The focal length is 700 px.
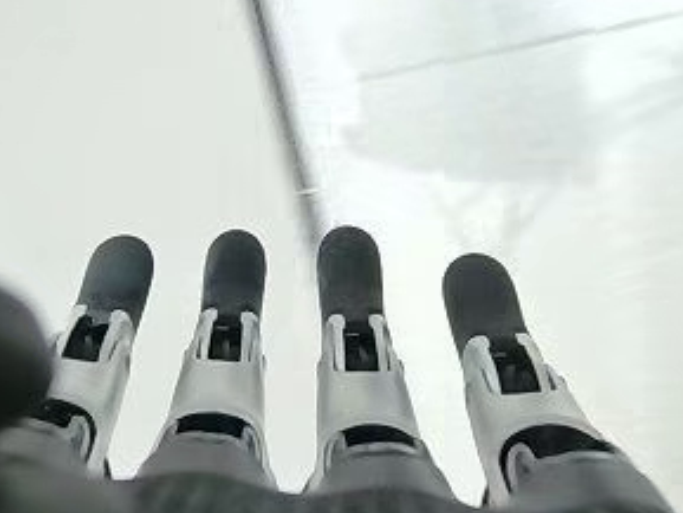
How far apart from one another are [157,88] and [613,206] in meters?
0.35

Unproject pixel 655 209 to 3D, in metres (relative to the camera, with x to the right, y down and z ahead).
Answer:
(0.219, -0.033, 0.538)

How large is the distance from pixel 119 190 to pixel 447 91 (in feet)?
0.99

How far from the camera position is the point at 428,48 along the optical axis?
522mm

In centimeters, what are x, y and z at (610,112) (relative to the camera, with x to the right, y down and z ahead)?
(18.2, -9.9, 51.8)

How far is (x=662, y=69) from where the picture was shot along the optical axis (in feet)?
1.65

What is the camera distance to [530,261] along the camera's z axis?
0.57m

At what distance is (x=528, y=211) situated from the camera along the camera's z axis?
556 millimetres

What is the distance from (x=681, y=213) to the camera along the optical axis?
0.54m

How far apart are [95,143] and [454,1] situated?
310 mm

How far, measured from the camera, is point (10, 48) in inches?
9.78

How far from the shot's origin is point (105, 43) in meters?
0.30

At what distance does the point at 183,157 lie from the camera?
358 millimetres

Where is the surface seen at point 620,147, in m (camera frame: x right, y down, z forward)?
(0.191, -0.076, 0.526)

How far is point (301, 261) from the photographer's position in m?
0.50
